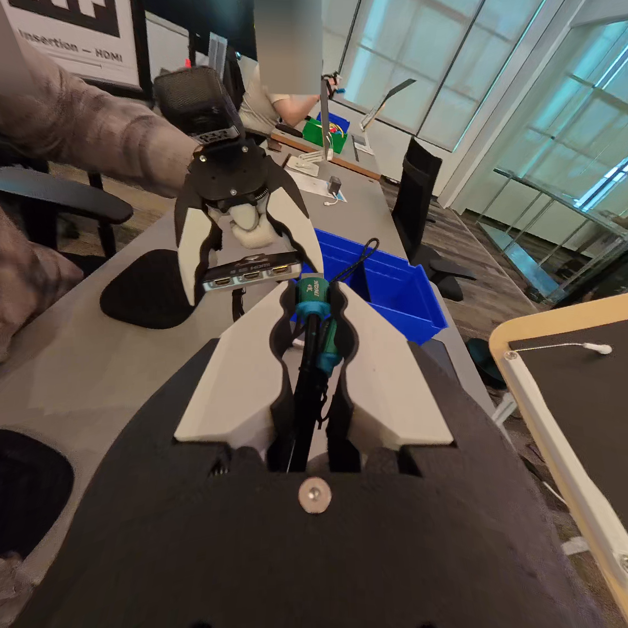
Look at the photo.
How far does the camera sit from the spot at [497, 104], in feet? -> about 13.4 feet
Find the real distance, not the image one, between the spot at [167, 178] and the spot at [95, 251]. Use feet. -> about 4.9 feet
I'd like the distance from the camera to the spot at [463, 328]. Use feet. -> about 6.8 feet
need distance the spot at [497, 104] to the spot at [626, 444]
Use feet. -> about 18.8 feet
Can you see whether the spot at [95, 251] or the spot at [352, 345] is farther from the camera? -> the spot at [95, 251]
The spot at [489, 313] is how far from the spot at [352, 345], in feet? -> about 9.3 feet
From the camera's point of view, is the spot at [167, 178] or the spot at [626, 444] farther away? -> the spot at [167, 178]
From the camera, how far is the spot at [489, 313], in feet? -> about 7.9 feet
